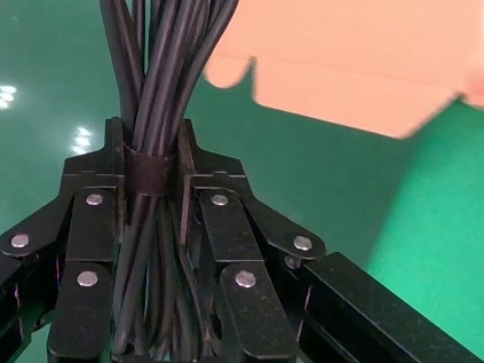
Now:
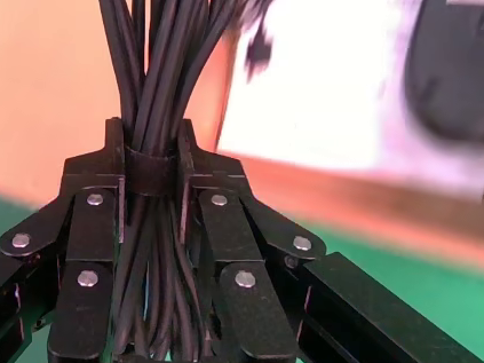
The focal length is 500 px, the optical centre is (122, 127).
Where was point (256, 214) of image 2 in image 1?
on the gripper
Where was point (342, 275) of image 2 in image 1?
on the gripper
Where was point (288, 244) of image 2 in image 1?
on the gripper
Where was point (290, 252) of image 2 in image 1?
on the gripper
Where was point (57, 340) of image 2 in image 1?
on the gripper
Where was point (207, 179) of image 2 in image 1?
on the gripper
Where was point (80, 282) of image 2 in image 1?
on the gripper
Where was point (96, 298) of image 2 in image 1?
on the gripper
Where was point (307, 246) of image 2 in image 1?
on the gripper
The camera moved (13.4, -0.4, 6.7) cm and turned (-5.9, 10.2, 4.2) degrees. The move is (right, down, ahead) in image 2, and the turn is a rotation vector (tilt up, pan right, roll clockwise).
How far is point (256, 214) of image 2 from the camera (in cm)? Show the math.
Same point in image 1: it moves with the camera, so can't triangulate
Depth by eye ≈ 11.9 cm
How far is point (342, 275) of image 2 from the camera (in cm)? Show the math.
Same point in image 1: it moves with the camera, so can't triangulate
Depth by eye ≈ 9.9 cm
